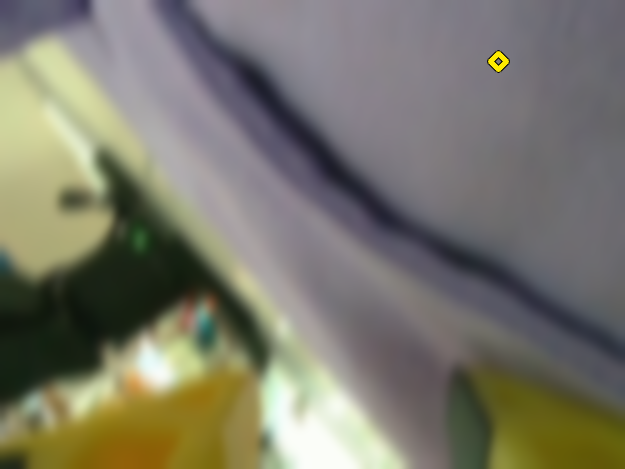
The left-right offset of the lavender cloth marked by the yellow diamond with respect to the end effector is 1.3 cm to the right.
